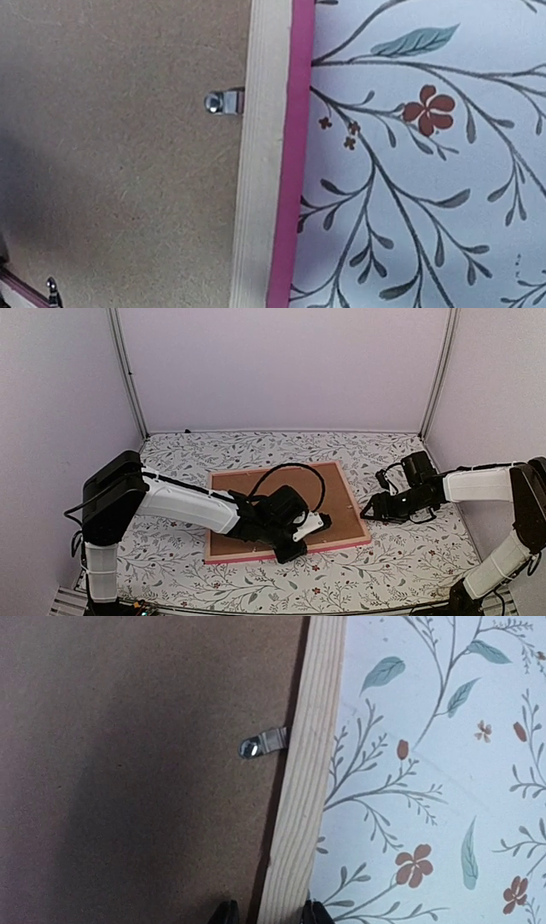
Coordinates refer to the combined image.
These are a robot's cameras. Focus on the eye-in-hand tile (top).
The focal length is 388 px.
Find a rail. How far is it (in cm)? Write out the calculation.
Position in the image: (276, 52)
Endpoints: (240, 152), (303, 157)
Size in the image = √((303 − 240)² + (157 − 152)²) = 63 px
Physical size ≈ 2.1 cm
Distance = focal length × physical size / size in the image = 388 × 2.1 / 63 = 12.9 cm
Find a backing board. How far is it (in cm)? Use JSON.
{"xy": [91, 52], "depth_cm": 17.1}
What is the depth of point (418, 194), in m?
0.111
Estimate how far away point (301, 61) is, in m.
0.123
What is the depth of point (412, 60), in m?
0.112
